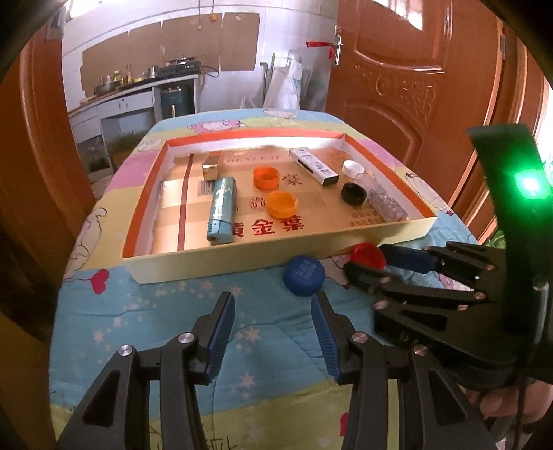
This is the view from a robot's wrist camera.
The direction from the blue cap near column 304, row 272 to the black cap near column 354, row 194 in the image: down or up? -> up
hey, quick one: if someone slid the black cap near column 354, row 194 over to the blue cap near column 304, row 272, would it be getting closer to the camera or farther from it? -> closer
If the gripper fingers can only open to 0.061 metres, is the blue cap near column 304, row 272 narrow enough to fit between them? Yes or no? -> yes
